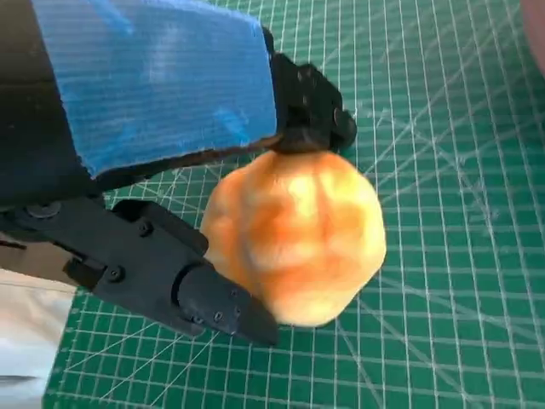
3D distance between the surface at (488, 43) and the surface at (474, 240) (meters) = 0.12
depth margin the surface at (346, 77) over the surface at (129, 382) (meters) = 0.04
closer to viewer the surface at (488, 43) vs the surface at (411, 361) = surface at (411, 361)
